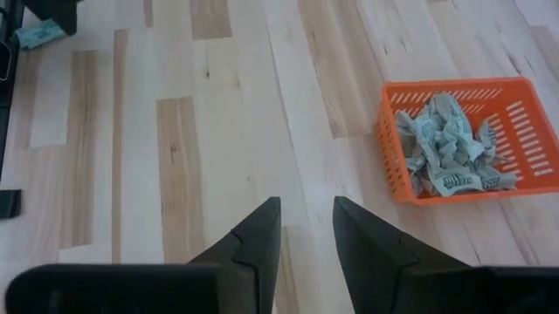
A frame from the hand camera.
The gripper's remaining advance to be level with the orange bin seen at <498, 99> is 20.0 centimeters.
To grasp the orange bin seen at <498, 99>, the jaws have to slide right.
